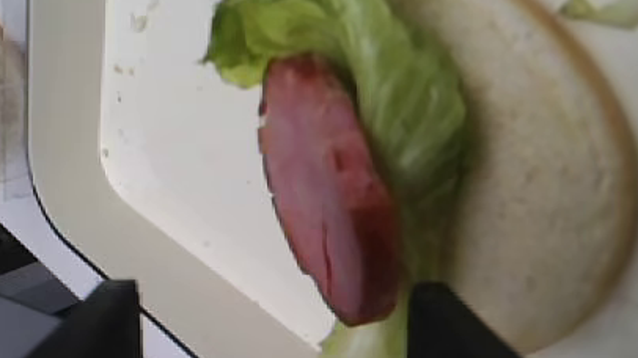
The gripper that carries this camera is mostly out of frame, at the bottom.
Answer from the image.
<question>Looking through the wrist camera, do I go up or down to face the lettuce at <319, 5> head-on?</question>
<answer>Up in the wrist-cam view.</answer>
<question>Left or right: which way must the jaws travel to line up with the meat patty?</question>
<answer>Right, as far as I can tell.</answer>
<question>Is the meat patty beyond where the jaws end up after a 70 mm advance along their pointing direction? Write 1 for yes and 0 for no.</question>
<answer>0</answer>
<question>What's the along-axis gap between the gripper tips and the lettuce at <319, 5>?</question>
<answer>51 mm in the pointing direction.</answer>
<question>Vertical offset of the meat patty w.r.t. gripper axis, end-effector frame.</question>
<answer>About 6 mm up.</answer>
